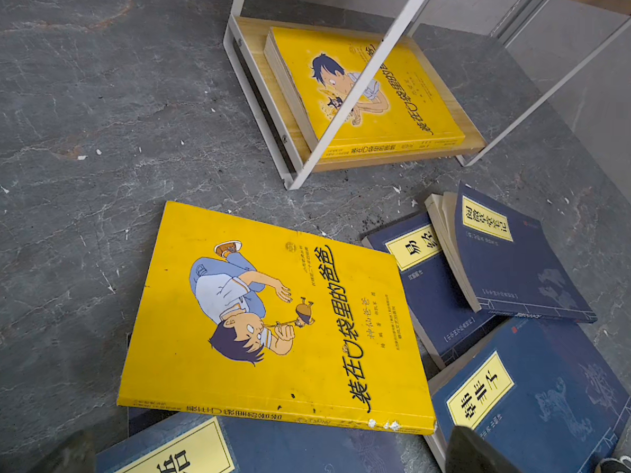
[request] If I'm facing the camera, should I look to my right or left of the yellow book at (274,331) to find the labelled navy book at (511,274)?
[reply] left
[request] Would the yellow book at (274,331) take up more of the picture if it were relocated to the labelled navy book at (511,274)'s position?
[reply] no
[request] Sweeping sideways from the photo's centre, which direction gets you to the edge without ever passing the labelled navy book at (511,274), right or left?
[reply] left
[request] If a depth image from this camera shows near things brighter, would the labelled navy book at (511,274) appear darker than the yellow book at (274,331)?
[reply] yes
